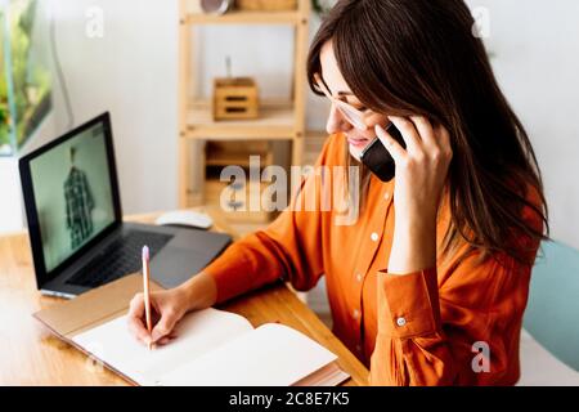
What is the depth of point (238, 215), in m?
2.139
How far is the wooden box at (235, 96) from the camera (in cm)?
206.1
